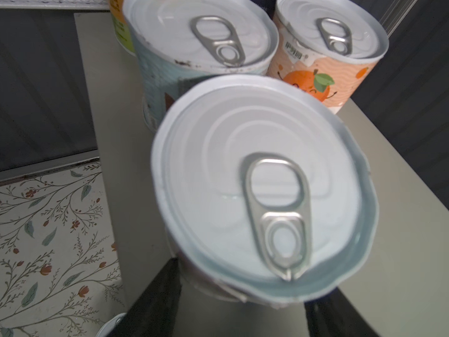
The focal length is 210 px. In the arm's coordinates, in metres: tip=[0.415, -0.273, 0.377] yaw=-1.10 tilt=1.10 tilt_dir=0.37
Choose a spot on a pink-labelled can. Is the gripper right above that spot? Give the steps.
Pink-labelled can: at (261, 189)
Where the gripper would land: (238, 271)
Offset right in the picture ~ -0.002 m
Offset up in the picture ~ 0.016 m
Picture right, in the arm's axes = (cos(yaw), sin(yaw)) = (cos(-1.10), sin(-1.10)) = (0.454, -0.891)
Picture up, in the arm's axes = (-sin(yaw), cos(yaw)) = (0.891, 0.454)
Move = offset right * picture right + offset up * picture up = -0.002 * (0.454, -0.891) + 0.016 * (0.891, 0.454) = (0.013, 0.009) m
Goal = tip + move = (0.415, -0.273) + (0.013, 0.009) = (0.428, -0.264) m
Distance to move = sqrt(0.013**2 + 0.009**2) = 0.016 m
Lined up (within 0.02 m)? 0.016 < 0.02, so yes
